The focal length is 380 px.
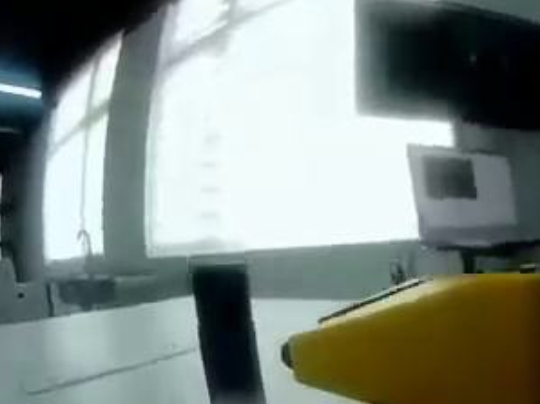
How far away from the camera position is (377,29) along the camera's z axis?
93.2 cm

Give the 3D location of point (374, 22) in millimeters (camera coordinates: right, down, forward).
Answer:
(239, -487, 933)

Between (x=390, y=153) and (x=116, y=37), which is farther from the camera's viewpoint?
(x=116, y=37)

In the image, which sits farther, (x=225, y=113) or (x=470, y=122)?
(x=225, y=113)

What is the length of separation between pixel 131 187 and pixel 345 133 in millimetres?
1684

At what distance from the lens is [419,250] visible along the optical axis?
0.924 meters

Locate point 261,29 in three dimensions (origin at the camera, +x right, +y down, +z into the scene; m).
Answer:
(-0.099, -0.874, 1.856)

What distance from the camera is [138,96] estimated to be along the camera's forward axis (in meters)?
2.635

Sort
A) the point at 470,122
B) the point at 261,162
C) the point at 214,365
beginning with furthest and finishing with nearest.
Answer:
the point at 261,162, the point at 470,122, the point at 214,365

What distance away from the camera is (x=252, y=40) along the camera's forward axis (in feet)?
6.197

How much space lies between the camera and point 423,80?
0.922 m

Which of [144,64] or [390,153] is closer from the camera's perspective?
[390,153]

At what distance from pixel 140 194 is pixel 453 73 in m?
2.072

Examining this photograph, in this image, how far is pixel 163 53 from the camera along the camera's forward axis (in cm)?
248.1

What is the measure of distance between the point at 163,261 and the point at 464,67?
1.890m

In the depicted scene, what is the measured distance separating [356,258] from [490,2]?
1.081 meters

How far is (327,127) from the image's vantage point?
59.92 inches

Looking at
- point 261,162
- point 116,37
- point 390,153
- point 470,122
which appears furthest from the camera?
point 116,37

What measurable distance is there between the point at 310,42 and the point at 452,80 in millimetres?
865

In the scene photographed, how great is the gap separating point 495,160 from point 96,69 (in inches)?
140.23

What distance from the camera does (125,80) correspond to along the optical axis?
2827 mm

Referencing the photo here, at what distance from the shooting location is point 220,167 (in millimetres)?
1935

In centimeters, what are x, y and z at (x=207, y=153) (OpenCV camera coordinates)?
(-33.8, -25.8, 201.8)
